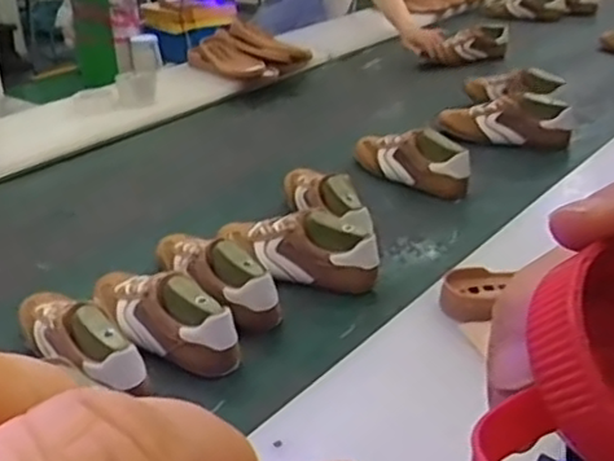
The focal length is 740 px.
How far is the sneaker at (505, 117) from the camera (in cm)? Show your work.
Edge pixels: (438, 114), (574, 125)
Real size across the line of sight ~ 28.0 cm
Size in pixels = sqrt((574 - 438)**2 + (125 - 114)**2) = 136 px
Depth = focal length * real size / size in pixels = 740 * 28.0 / 136 = 152.4 cm
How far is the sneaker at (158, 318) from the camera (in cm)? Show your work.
Edge pixels: (95, 283), (240, 355)
Real size across the line of sight ~ 20.6 cm
Size in pixels = sqrt((240 - 95)**2 + (355 - 283)**2) = 162 px
Depth = focal length * real size / size in pixels = 740 * 20.6 / 162 = 94.1 cm
